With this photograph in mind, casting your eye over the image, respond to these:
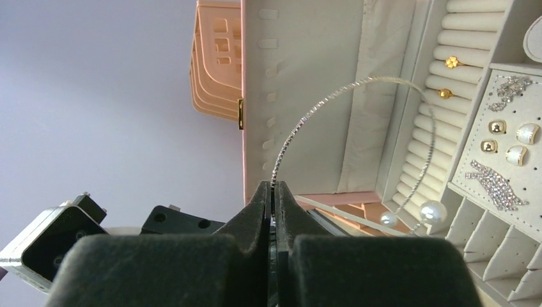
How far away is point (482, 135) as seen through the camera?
223 millimetres

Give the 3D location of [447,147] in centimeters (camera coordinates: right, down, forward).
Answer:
(16.3, -1.0, 26.2)

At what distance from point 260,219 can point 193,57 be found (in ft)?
1.36

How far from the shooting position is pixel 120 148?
58.0 centimetres

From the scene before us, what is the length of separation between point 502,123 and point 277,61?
0.19 m

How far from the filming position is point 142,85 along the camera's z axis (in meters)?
0.57

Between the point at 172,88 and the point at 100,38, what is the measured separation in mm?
160

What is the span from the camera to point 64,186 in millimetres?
559

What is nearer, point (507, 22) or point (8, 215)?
point (507, 22)

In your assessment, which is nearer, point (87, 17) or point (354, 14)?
point (354, 14)

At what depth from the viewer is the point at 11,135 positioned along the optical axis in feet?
1.71

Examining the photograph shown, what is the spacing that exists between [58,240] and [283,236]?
161mm

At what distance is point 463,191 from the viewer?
0.24 metres

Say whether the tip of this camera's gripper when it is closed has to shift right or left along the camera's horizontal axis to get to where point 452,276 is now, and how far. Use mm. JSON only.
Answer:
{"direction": "right", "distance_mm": 21}

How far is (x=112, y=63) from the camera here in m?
0.55

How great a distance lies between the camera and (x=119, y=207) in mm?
597

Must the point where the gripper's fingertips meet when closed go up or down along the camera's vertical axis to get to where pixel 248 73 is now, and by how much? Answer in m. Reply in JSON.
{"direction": "up", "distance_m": 0.096}

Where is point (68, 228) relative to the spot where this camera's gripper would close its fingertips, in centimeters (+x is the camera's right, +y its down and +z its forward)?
(-12.8, 2.8, 2.1)

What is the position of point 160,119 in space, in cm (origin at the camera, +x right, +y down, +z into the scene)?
(-24.9, -8.2, 59.6)

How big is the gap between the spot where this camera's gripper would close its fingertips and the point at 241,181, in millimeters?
534

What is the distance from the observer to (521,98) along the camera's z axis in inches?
7.67

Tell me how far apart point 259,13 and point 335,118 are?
0.13 metres

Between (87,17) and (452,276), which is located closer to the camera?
(452,276)

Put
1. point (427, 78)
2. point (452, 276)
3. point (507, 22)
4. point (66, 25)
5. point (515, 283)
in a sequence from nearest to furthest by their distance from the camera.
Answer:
point (452, 276)
point (507, 22)
point (515, 283)
point (427, 78)
point (66, 25)

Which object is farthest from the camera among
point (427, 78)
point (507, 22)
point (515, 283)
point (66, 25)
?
point (66, 25)

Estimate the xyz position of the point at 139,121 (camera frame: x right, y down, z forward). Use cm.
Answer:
(-29.0, -7.7, 58.3)

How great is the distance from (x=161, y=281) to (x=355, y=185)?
33.3 centimetres
